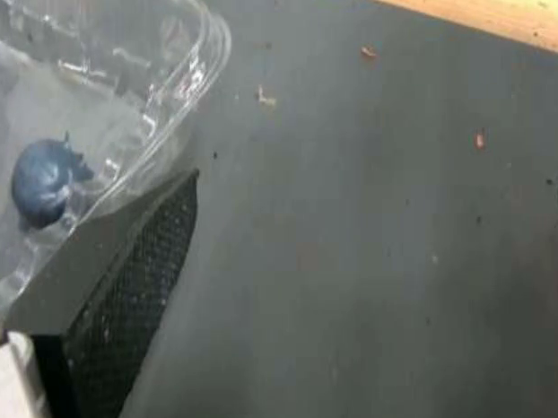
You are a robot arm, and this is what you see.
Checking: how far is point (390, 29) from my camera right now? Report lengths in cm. The camera sees point (390, 29) at a depth of 21.6 cm.
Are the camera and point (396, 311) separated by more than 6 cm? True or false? true
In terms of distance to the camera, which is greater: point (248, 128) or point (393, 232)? In terms of distance to the camera, between point (248, 128) and point (393, 232) the larger belongs to point (248, 128).
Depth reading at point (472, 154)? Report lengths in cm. The estimated depth of point (472, 154) from the camera is 16.6 cm.
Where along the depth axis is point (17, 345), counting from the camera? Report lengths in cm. The camera's distance to point (17, 345) comes out to 7.7 cm.
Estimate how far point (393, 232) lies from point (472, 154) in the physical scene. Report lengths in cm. As the crow flies, point (472, 154) to point (393, 232) is 5.1 cm.
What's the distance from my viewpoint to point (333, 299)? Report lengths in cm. In camera coordinates, point (333, 299) has a depth of 12.8 cm.
